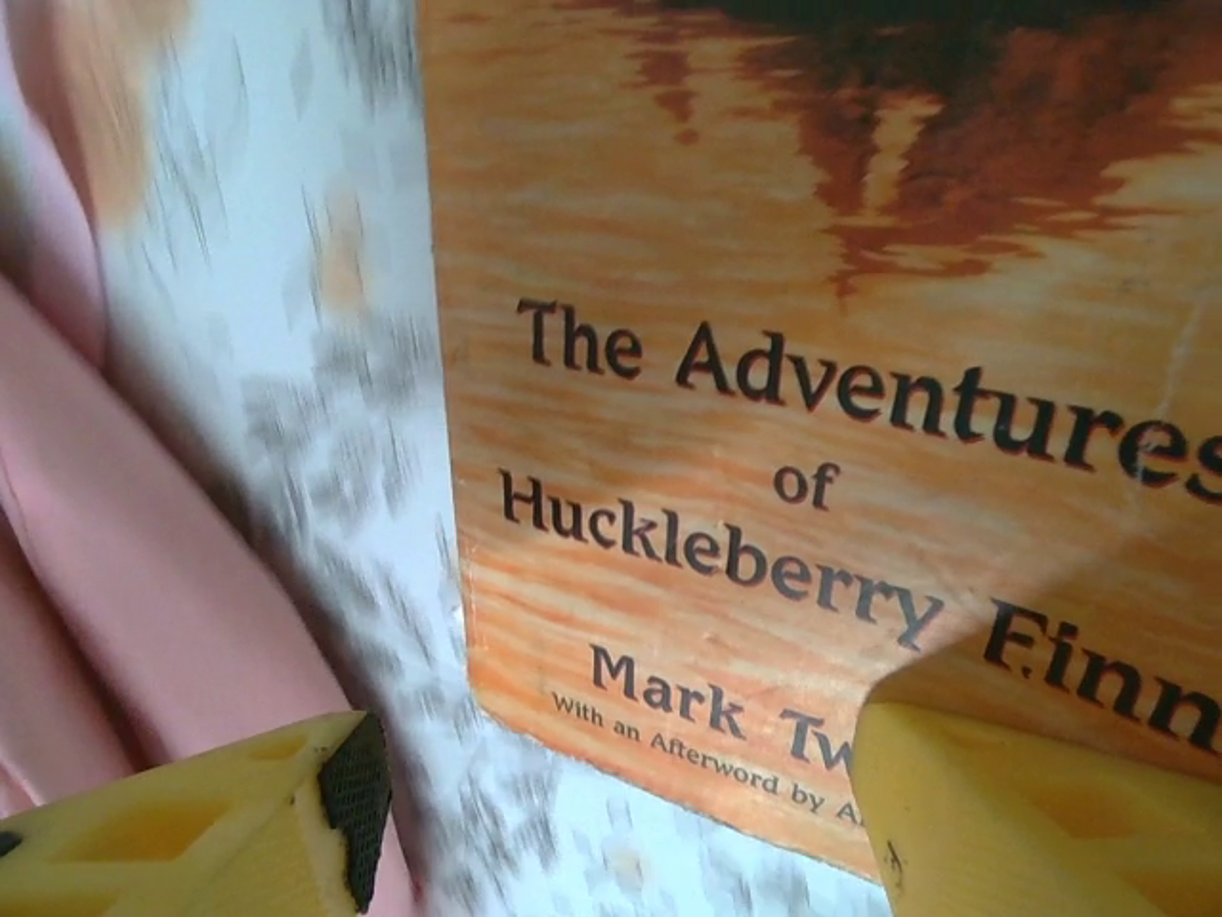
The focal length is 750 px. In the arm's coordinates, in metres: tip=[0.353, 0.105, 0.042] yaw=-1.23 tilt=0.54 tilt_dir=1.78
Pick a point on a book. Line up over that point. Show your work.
Book: pixel (829, 295)
Where the gripper would land: (665, 693)
Offset right in the picture ≈ 0.018 m
Offset up in the picture ≈ 0.055 m
Picture right, in the arm's axes = (cos(yaw), sin(yaw)) = (cos(-1.23), sin(-1.23)) = (0.334, -0.942)
Picture up, in the arm's axes = (-sin(yaw), cos(yaw)) = (0.942, 0.334)
Move = offset right × picture right + offset up × picture up = 0.018 × (0.334, -0.942) + 0.055 × (0.942, 0.334) = (0.058, 0.001) m
Goal = tip + move = (0.353, 0.105) + (0.058, 0.001) = (0.411, 0.106) m
Length of the move = √(0.058² + 0.001²) = 0.058 m
Lined up already (within 0.02 m)? 0.058 ≥ 0.02, so no
